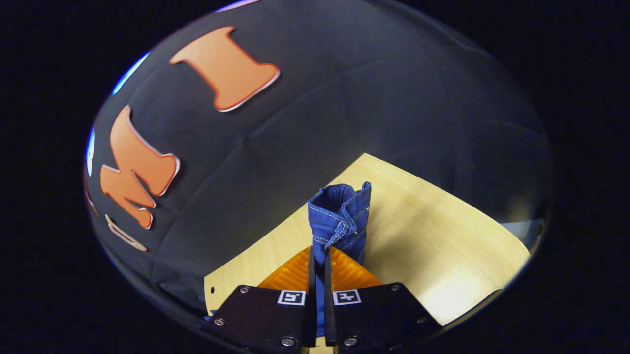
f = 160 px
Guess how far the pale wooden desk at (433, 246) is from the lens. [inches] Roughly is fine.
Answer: 8
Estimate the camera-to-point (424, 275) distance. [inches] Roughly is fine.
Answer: 7
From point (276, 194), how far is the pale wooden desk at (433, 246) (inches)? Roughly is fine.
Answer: 17
